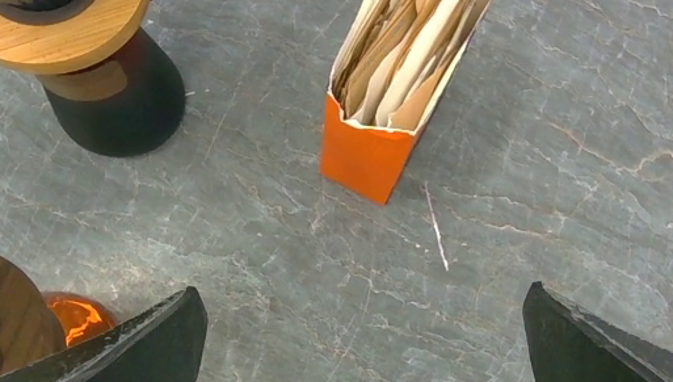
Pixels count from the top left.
does the point at (120, 368) sit closer to the lens than the point at (318, 336) does
(yes/no) Answer: yes
Find the distance between the orange filter box at pixel (373, 158) and the camera. Measure in centimeters. Answer: 33.9
Tell me the distance between the camera and the point at (281, 335). Measure in centimeters. Answer: 38.8
